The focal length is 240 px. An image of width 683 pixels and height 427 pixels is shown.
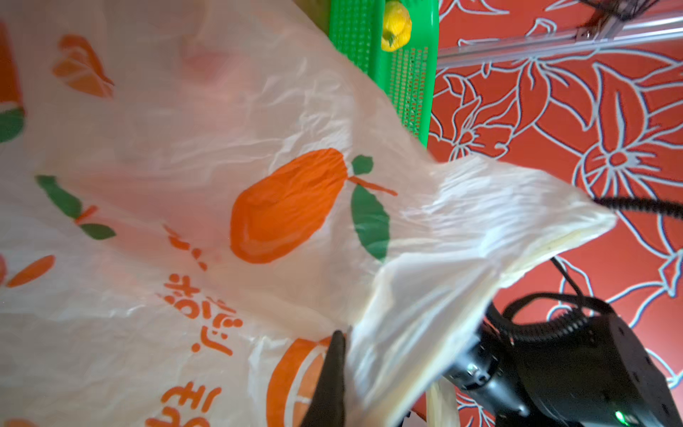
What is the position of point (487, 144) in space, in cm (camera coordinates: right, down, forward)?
(37.1, -15.2, 62.8)

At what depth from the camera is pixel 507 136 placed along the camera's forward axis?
0.60 m

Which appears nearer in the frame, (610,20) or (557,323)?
(557,323)

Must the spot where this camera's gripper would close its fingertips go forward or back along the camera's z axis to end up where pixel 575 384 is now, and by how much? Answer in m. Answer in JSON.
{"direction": "forward", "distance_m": 0.068}

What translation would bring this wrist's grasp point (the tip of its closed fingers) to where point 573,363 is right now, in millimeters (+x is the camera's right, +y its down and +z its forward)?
(159, 53, 72)

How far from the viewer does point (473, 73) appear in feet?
2.08

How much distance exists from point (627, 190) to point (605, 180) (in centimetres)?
3.9

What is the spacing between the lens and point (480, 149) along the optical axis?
2.084 ft

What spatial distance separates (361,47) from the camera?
0.28 metres

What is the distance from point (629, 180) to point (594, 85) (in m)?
0.20

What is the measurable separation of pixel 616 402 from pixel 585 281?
1.780 feet

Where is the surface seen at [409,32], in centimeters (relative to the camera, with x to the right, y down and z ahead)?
(11.4, -28.9, 42.7)

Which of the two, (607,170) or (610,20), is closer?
(610,20)

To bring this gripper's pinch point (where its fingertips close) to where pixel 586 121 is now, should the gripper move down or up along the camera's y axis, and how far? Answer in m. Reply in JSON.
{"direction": "up", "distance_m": 0.227}

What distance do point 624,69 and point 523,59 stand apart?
7.25 inches

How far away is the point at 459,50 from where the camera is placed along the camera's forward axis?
0.62 m

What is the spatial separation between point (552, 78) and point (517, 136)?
13.4 cm

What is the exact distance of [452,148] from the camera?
67.0 cm

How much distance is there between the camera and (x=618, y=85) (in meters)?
0.50

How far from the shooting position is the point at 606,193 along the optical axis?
1.697ft

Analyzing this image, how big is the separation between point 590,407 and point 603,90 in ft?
2.10

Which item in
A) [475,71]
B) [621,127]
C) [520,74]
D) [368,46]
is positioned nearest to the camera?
[368,46]

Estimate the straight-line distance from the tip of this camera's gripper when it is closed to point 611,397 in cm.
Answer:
18.9

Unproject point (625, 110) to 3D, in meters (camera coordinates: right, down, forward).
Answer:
(0.585, -0.188, 0.498)

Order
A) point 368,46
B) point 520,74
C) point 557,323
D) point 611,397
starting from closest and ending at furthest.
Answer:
point 611,397
point 557,323
point 368,46
point 520,74

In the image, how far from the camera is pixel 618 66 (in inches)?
19.74

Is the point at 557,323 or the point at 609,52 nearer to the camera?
the point at 557,323
